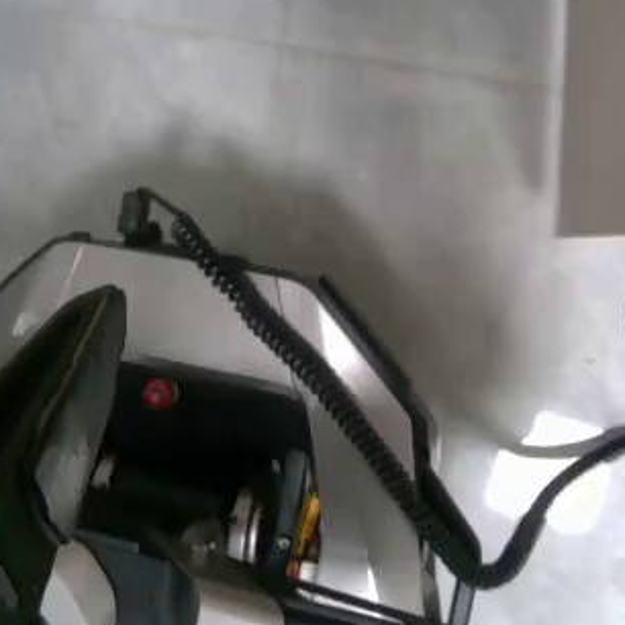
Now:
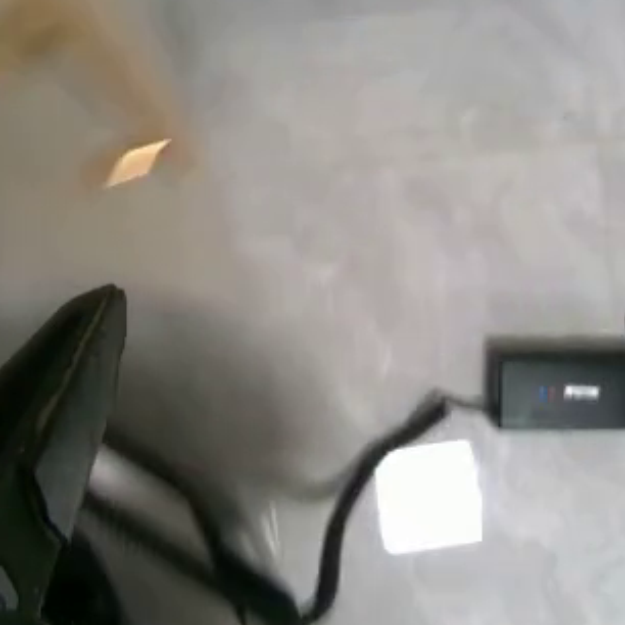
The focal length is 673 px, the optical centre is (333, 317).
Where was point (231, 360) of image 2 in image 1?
[500, 281]
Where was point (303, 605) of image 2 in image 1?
[488, 554]
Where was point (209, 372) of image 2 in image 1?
[472, 286]
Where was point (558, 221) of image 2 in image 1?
out of view
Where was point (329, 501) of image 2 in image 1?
[549, 460]
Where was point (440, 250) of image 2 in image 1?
out of view
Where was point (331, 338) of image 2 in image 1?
[619, 294]
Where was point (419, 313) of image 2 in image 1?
out of view
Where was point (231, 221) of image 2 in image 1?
[555, 133]
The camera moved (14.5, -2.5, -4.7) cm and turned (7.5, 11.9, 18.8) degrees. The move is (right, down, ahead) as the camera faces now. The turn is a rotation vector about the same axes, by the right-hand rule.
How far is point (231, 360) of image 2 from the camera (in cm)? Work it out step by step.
Match in image 1: (500, 281)
Lens distortion: small
Without the rotation = (500, 281) rotated by (-7.5, -11.9, -18.8) degrees = (353, 340)
Parallax in x = 353 - 231 = 122 px
Pixels from centre = 353 - 333 = 20 px
Depth = (focal length * move right - pixels from centre * move ahead) / parallax = (673 * 14.5 - 20 * (-4.7)) / 122 = (9758.5 - (-94)) / 122 = 9852.5 / 122 = 80.8 cm
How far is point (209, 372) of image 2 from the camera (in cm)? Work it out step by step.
Match in image 1: (472, 286)
Lens distortion: small
Without the rotation = (472, 286) rotated by (-7.5, -11.9, -18.8) degrees = (330, 353)
Parallax in x = 330 - 209 = 121 px
Pixels from centre = 330 - 333 = -3 px
Depth = (focal length * move right - pixels from centre * move ahead) / parallax = (673 * 14.5 - (-3) * (-4.7)) / 121 = (9758.5 - 14.1) / 121 = 9744.4 / 121 = 80.5 cm
